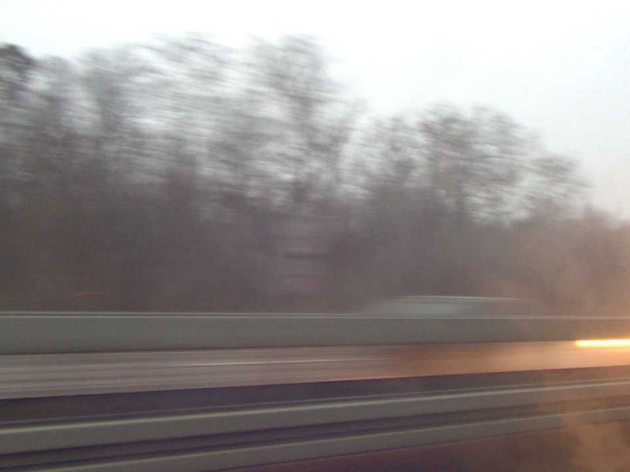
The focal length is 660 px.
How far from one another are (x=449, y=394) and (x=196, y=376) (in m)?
1.82

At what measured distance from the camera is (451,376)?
17.7 ft

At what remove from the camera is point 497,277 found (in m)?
43.1

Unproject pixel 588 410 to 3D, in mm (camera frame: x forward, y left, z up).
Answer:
(5279, -2202, -1351)

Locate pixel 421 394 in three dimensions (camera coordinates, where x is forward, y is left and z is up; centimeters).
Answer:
(489, -80, -115)

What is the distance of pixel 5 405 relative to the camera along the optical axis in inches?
119

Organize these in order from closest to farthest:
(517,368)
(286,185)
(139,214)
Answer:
(517,368) → (139,214) → (286,185)

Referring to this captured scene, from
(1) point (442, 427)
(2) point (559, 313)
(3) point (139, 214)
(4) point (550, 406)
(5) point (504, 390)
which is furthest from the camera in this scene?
(3) point (139, 214)

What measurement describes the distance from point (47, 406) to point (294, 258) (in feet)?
59.3

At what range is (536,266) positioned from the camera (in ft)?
150

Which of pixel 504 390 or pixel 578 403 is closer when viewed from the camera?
pixel 504 390

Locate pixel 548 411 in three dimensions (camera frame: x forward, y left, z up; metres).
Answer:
(5.00, -1.78, -1.29)

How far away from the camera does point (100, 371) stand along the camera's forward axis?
3565 mm

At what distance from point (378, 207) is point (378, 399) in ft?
166

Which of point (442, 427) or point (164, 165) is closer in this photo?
point (442, 427)

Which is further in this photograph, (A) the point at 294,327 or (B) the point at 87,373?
(A) the point at 294,327

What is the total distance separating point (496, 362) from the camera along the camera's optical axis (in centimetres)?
522

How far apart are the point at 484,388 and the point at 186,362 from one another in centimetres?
222

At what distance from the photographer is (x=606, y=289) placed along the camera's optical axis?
49.3m

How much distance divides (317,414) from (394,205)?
4519 cm

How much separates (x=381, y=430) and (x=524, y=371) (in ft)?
8.02

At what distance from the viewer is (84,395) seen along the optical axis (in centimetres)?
357

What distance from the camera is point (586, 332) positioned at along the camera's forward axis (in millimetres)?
5577
